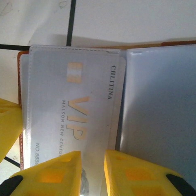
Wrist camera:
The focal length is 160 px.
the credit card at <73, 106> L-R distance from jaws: 0.4 in left
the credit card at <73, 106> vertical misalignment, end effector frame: 1.1 in up
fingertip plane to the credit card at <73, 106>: 0.5 in
